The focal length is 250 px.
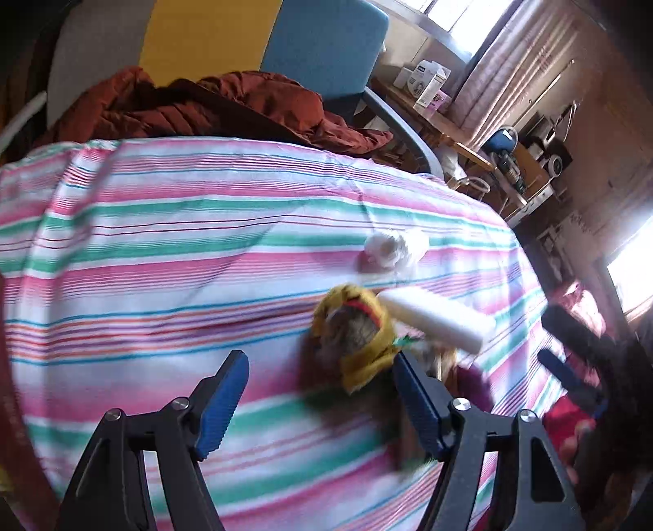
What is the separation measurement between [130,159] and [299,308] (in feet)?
0.805

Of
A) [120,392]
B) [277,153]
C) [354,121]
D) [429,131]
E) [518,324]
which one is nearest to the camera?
[120,392]

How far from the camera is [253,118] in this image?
30.6 cm

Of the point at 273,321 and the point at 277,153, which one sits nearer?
the point at 273,321

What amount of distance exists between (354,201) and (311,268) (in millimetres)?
118

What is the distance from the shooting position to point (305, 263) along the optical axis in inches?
8.43

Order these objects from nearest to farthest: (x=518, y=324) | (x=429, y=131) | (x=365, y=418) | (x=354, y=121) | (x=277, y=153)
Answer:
1. (x=365, y=418)
2. (x=277, y=153)
3. (x=518, y=324)
4. (x=429, y=131)
5. (x=354, y=121)

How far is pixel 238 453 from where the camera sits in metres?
0.123

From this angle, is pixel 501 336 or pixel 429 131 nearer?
pixel 501 336

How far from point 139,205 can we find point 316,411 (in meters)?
0.223

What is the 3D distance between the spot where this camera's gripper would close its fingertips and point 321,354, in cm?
3.4

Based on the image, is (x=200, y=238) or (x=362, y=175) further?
(x=362, y=175)

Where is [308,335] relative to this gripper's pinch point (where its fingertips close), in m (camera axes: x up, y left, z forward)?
(-0.002, 0.009, 0.052)

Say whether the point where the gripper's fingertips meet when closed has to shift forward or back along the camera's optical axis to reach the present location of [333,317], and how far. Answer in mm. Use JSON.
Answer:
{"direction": "forward", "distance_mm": 23}

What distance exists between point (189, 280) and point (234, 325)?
0.047 metres

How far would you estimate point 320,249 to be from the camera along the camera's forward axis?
0.750ft

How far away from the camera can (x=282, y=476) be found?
0.407ft

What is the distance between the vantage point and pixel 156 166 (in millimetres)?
198

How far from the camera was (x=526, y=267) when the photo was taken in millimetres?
474

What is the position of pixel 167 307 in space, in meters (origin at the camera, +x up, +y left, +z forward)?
(-0.015, 0.105, 0.148)

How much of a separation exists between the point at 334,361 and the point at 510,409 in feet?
0.884

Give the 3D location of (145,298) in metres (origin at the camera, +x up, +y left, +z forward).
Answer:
(-0.009, 0.121, 0.143)

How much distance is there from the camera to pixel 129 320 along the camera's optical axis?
0.131 metres

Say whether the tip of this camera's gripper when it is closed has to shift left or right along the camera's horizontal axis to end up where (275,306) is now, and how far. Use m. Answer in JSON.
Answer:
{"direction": "left", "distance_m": 0.033}

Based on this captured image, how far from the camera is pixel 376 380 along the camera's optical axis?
186 mm

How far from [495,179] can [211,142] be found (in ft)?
5.628

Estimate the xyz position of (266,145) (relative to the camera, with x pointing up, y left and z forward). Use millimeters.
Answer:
(177, 69, 278)
